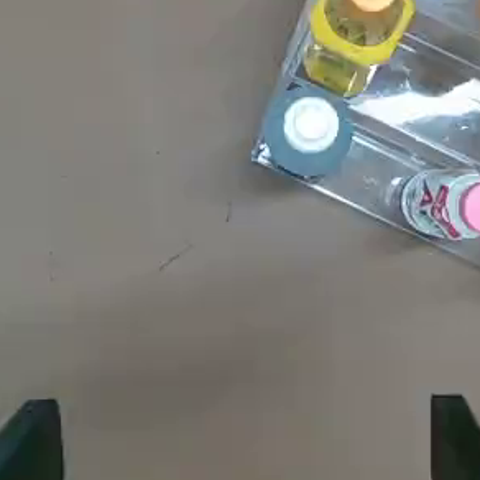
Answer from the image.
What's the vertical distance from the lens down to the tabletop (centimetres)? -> 67.0 cm
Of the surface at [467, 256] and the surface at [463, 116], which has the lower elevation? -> the surface at [467, 256]
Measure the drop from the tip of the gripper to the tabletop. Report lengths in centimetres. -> 51.3 cm
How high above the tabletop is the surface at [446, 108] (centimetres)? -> 4.0 cm
